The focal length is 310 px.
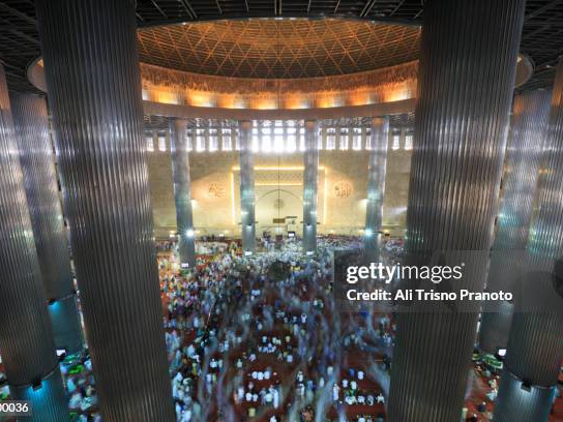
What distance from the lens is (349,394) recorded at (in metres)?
10.5

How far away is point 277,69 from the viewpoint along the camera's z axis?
57.6 ft

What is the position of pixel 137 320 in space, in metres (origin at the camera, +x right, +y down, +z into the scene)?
(-2.35, 1.78, 5.07)

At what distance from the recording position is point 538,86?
38.6 feet

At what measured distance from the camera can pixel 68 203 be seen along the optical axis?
4597 millimetres

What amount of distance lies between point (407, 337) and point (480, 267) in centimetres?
175

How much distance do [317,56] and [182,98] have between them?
756cm

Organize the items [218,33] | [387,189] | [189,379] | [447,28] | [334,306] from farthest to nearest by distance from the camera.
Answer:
[387,189]
[334,306]
[218,33]
[189,379]
[447,28]

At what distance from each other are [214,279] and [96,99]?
1634 cm

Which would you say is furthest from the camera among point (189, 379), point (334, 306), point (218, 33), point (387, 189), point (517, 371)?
point (387, 189)

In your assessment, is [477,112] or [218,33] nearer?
[477,112]

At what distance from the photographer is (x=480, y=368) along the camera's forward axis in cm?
1230

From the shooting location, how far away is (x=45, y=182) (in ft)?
40.9

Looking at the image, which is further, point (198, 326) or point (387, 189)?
point (387, 189)

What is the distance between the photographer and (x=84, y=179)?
4465 mm

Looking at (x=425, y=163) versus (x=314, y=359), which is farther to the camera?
(x=314, y=359)

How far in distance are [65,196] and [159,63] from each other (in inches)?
532

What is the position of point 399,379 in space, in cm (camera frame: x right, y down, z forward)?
(217, 309, 578)

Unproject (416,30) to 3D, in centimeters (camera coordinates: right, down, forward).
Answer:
(536, -718, 1253)

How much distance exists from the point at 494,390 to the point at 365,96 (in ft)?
48.1

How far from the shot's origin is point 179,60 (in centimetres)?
1571

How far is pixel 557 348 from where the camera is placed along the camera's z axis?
8233mm

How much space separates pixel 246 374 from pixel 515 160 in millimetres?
13559
